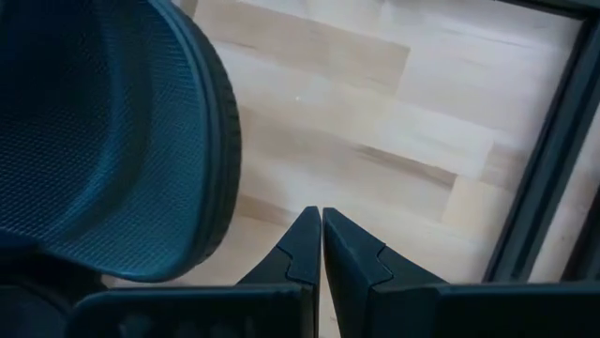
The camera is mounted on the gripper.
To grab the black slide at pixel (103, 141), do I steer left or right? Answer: left
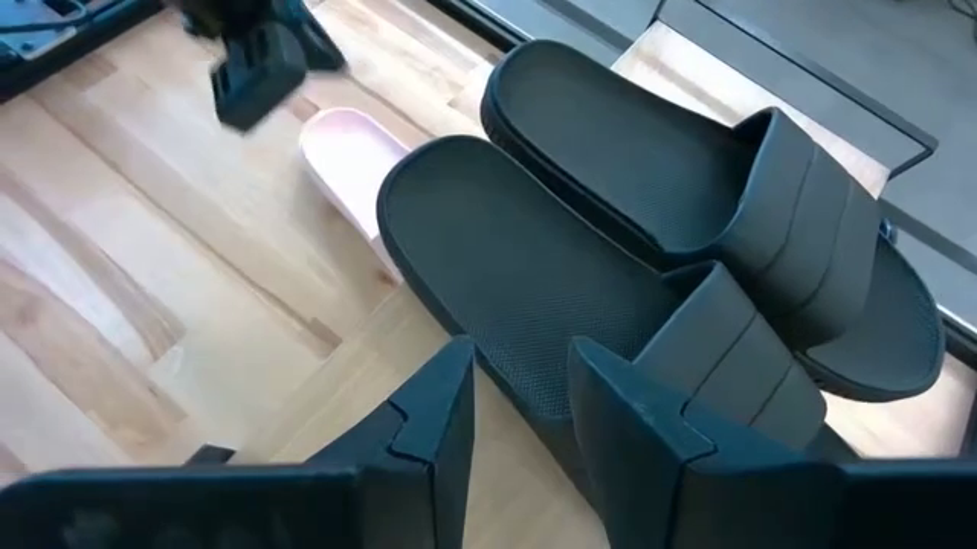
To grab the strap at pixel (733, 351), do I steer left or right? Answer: right
